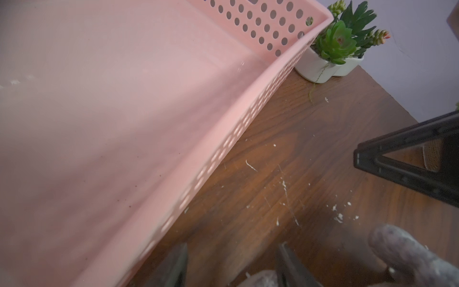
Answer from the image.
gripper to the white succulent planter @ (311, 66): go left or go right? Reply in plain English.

From the hand's current position, the white succulent planter @ (311, 66) is to the right.

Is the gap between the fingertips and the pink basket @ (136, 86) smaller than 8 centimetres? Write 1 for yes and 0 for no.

0

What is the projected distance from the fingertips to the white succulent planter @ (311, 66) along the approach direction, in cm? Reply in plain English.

Moving straight along its axis, the tool tip reaches the level of the white succulent planter @ (311, 66) after 24.5 centimetres.

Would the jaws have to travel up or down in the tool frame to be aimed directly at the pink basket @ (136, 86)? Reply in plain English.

To aim directly at the pink basket @ (136, 86), the end effector must shift, in its own frame, up.

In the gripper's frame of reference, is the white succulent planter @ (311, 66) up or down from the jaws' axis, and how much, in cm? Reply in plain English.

The up/down offset of the white succulent planter @ (311, 66) from the tool axis, in the tool frame, is 8.1 centimetres up.

